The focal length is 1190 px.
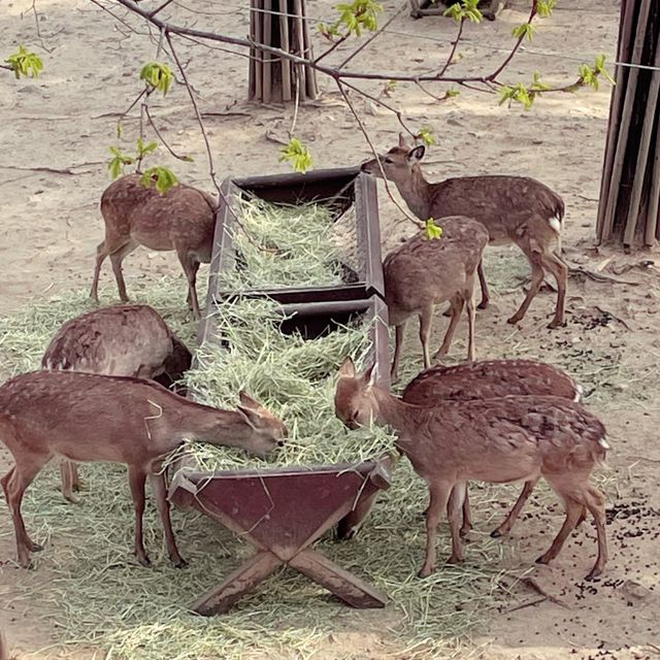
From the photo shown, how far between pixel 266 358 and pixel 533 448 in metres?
1.33

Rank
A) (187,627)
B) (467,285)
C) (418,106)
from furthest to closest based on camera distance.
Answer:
1. (418,106)
2. (467,285)
3. (187,627)

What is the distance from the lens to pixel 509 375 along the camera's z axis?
5.35m

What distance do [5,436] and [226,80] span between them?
22.9 ft

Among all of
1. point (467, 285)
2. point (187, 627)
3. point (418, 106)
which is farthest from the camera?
point (418, 106)

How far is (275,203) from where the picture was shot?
714 cm

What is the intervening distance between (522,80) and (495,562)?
6.61m

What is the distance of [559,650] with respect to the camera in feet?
14.8

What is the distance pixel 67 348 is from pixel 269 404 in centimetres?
114

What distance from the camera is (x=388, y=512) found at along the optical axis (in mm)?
5414

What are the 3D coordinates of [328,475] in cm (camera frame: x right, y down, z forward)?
(-1, 54, 439)

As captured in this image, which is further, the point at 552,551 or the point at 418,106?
the point at 418,106

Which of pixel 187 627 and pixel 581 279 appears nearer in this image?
pixel 187 627

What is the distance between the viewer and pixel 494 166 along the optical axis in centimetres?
920

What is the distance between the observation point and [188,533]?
539 centimetres

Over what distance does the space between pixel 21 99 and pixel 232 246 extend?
224 inches

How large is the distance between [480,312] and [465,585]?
273 centimetres

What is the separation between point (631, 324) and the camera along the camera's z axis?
704 cm

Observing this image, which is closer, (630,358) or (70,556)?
(70,556)

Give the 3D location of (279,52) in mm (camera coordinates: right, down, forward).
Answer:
(-139, -773, 3312)

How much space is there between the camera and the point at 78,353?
5656 mm

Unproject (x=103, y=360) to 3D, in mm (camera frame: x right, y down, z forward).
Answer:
(-1085, 146, 5707)

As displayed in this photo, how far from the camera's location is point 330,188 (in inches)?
282
